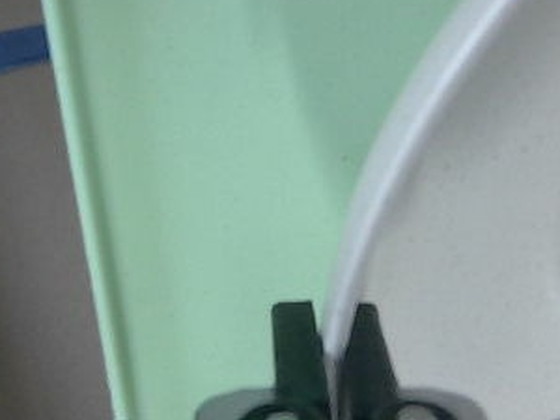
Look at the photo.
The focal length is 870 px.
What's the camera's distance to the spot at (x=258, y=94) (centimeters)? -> 22.2 centimeters
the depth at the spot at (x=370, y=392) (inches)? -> 5.0 inches
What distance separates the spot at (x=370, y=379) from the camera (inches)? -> 5.1 inches
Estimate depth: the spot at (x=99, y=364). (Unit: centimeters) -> 23.8 centimeters
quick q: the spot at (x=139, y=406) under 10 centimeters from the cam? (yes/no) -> no
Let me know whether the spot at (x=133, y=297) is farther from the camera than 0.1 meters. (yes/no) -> yes
